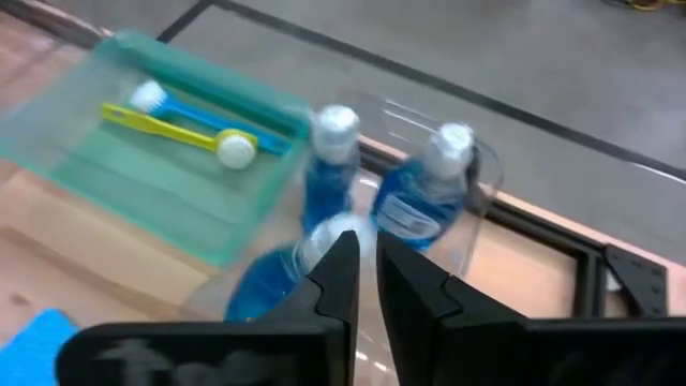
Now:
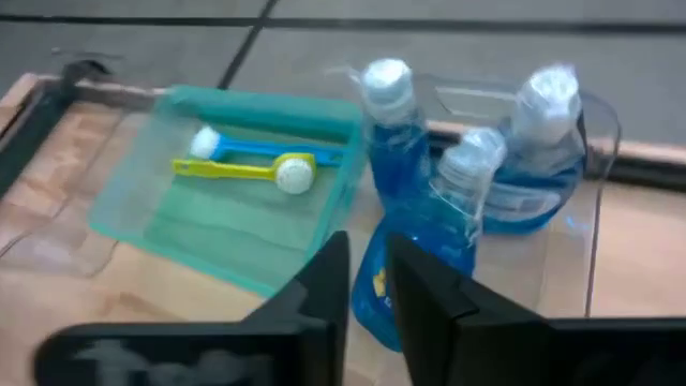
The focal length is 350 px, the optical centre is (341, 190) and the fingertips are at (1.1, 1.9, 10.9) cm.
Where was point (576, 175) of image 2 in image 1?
[455, 210]
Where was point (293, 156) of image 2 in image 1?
[238, 133]
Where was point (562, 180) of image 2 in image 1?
[443, 212]
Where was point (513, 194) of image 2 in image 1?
[408, 213]
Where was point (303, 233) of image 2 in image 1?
[235, 208]
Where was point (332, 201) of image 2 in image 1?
[271, 185]
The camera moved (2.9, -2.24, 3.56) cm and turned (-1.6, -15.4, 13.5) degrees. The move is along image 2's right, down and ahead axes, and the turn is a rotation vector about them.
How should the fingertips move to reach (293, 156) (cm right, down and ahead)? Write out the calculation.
In image 1: (238, 133)
Lens distortion: small
Corrected for the turn = (238, 133) rotated by (1.6, 15.4, -13.5) degrees = (323, 140)
Shift in x = 323 − 293 = 30 px
Pixels from centre = 323 − 341 = -18 px
Depth = (focal length × move right − pixels from centre × move ahead) ÷ shift = (350 × 2.9 − (-18) × 3.56) ÷ 30 = (1015 − (-64.08)) ÷ 30 = 1079.08 ÷ 30 = 36.0 cm
Right of the camera = (x − centre x) × depth ÷ focal length = (293 − 341) × 36.0 ÷ 350 = -4.9 cm
Down from the camera = (y − centre y) × depth ÷ focal length = (156 − 190) × 36.0 ÷ 350 = -3.5 cm
From the fingertips = (right, down, depth) − fingertips = (-4.9, -3.5, 36.0) − (1.1, 1.9, 10.9) = (-6.0, -5.4, 25.1) cm
Between the fingers? no
